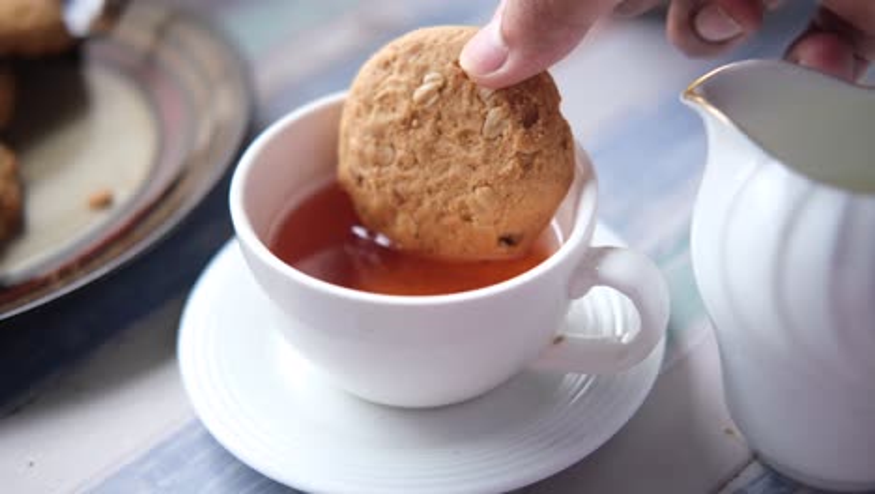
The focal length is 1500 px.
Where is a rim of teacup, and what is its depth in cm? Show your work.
Location: (337, 290)
Edges: (229, 204), (588, 242)
Apparent span = √((588 - 229)² + (242 - 204)²) = 361 px
Physical span ≈ 9.4 cm
Depth = focal length × physical span / apparent span = 1500 × 9.4 / 361 = 39.1 cm
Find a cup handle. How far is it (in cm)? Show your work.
Location: (612, 347)
Edges: (578, 371), (645, 257)
Apparent span = √((645 - 578)² + (371 - 257)²) = 132 px
Physical span ≈ 3.4 cm
Depth = focal length × physical span / apparent span = 1500 × 3.4 / 132 = 38.6 cm
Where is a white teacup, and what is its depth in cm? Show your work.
Location: (432, 322)
Edges: (238, 232), (649, 352)
Apparent span = √((649 - 238)² + (352 - 232)²) = 428 px
Physical span ≈ 10.9 cm
Depth = focal length × physical span / apparent span = 1500 × 10.9 / 428 = 38.2 cm
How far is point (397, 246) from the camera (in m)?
0.413
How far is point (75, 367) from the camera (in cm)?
44.0
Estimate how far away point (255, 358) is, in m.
0.417
